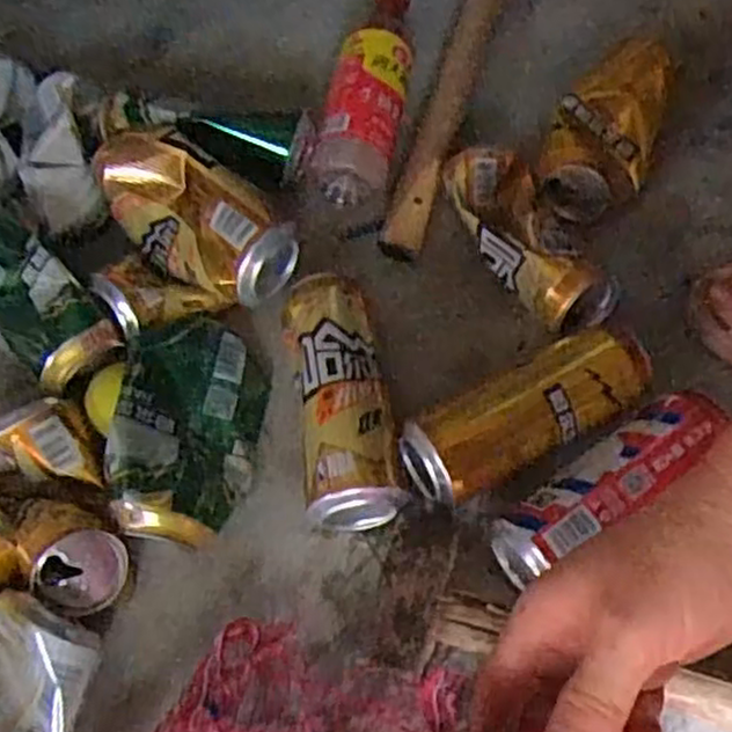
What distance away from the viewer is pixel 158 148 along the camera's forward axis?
60.5cm

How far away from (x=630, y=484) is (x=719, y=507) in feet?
0.764

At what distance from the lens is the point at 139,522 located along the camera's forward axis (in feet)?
1.669

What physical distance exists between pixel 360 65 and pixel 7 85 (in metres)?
0.289

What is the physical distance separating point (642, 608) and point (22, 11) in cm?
81.3

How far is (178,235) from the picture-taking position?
1.975ft

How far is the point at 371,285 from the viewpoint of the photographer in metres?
0.627

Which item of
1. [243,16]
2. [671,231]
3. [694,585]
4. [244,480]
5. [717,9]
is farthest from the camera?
[243,16]

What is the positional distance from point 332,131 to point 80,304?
0.224 m

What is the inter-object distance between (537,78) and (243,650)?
0.543 m

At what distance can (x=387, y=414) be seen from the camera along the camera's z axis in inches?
20.92

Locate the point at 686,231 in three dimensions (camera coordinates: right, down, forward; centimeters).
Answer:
(25.9, -10.9, 67.9)

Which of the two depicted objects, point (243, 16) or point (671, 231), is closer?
point (671, 231)

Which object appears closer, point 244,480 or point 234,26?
point 244,480

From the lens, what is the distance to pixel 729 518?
272 mm

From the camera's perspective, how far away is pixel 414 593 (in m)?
0.494

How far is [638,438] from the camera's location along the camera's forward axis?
1.700ft

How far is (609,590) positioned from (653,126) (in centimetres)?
50.8

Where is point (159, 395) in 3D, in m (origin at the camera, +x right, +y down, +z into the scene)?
(-0.132, 0.019, 0.542)

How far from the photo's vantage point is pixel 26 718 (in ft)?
1.591

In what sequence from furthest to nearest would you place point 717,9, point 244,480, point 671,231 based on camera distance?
1. point 717,9
2. point 671,231
3. point 244,480

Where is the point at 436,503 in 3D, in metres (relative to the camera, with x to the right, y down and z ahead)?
(0.044, 0.086, 0.530)

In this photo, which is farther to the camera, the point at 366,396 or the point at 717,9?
the point at 717,9
